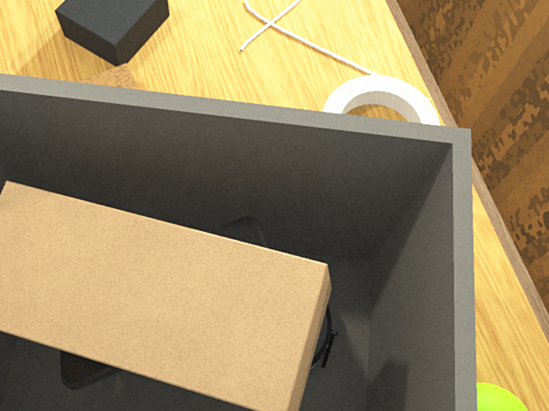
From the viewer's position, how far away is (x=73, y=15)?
0.58 metres

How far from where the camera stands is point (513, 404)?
1.479 ft

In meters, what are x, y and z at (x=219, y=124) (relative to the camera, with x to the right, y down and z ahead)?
(-0.030, -0.045, 0.350)

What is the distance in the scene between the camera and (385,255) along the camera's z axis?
0.49m

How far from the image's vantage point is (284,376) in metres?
0.30

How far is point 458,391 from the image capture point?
0.29 m

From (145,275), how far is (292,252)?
23.4 cm

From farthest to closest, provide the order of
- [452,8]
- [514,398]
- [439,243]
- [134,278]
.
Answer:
[452,8], [514,398], [439,243], [134,278]

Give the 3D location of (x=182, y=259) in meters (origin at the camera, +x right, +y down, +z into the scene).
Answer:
(-0.047, 0.028, 0.323)

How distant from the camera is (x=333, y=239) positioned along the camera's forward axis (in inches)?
19.77

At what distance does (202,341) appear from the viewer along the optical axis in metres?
0.31

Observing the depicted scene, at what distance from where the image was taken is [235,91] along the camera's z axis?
0.60 meters

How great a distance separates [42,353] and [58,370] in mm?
19

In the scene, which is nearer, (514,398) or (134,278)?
(134,278)

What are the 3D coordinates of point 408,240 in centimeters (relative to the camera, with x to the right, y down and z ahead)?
(8.9, 2.3, 42.0)

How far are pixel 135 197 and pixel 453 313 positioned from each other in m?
0.25

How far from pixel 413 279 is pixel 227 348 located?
0.467 feet

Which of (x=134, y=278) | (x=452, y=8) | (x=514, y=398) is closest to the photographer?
(x=134, y=278)

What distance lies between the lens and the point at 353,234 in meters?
0.49

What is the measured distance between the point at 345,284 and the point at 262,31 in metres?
0.27

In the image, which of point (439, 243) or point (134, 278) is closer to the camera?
point (134, 278)

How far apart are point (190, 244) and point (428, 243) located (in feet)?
0.46
